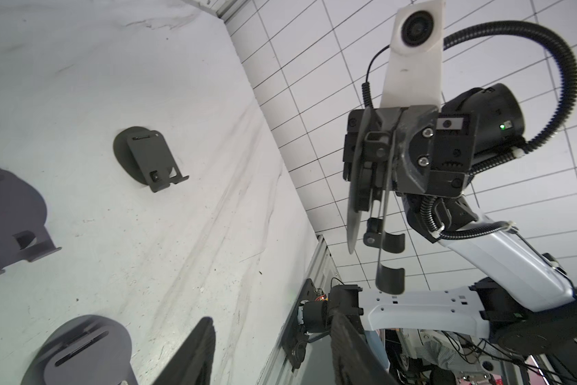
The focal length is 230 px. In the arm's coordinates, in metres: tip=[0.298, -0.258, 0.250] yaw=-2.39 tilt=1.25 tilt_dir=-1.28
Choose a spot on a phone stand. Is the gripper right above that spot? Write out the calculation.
Phone stand: at (355, 185)
Going straight down, the gripper lands at: (263, 324)
Error right in the image ~ 0.051 m
Error up in the image ~ 0.075 m
Image right, in the arm's axes = (cos(yaw), sin(yaw)) = (cos(-2.39), sin(-2.39)) = (-0.731, -0.683)
Image up, in the arm's axes = (-sin(yaw), cos(yaw)) = (0.683, -0.731)
Move = error right * image right + error up * image up = 0.051 * (-0.731, -0.683) + 0.075 * (0.683, -0.731) = (0.014, -0.090) m
Goal = tip + move = (0.298, -0.258) + (0.014, -0.090) = (0.312, -0.348) m
Distance to move = sqrt(0.014**2 + (-0.090)**2) = 0.091 m
Lined up (within 0.02 m)? 0.091 >= 0.02, so no
